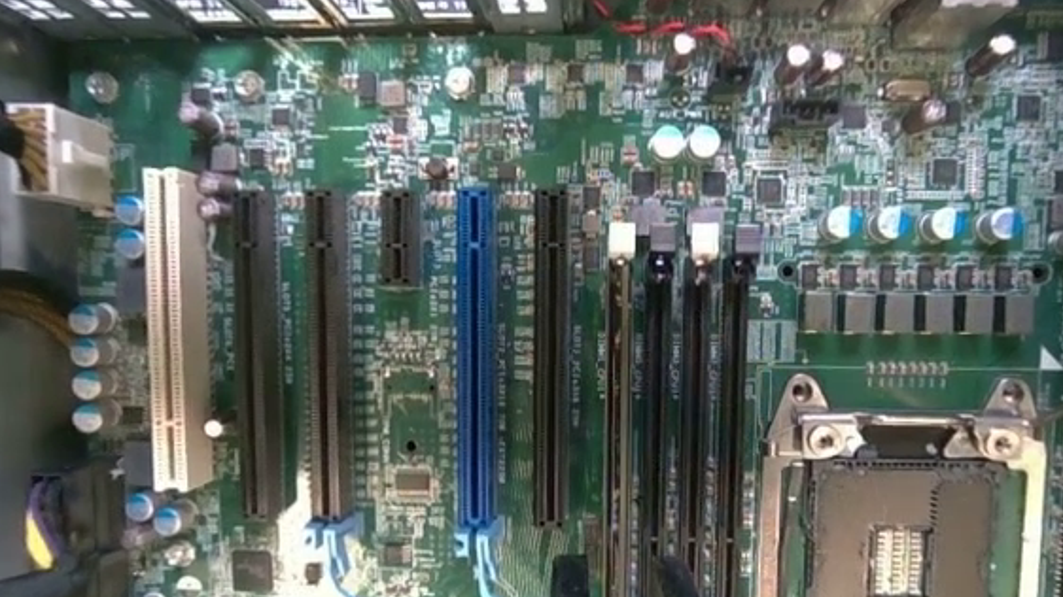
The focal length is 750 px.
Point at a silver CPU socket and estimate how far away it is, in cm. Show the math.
Location: (901, 535)
Endpoints: (757, 529), (1043, 537)
Size in the image = √((1043 - 757)² + (537 - 529)²) = 286 px
Real size ≈ 7.8 cm
Distance from the camera = focal length · real size / size in the image = 750 · 7.8 / 286 = 20.5 cm
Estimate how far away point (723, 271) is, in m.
0.195
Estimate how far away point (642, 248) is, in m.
0.198
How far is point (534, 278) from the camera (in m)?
0.197
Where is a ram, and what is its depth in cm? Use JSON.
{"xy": [623, 460], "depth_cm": 20.3}
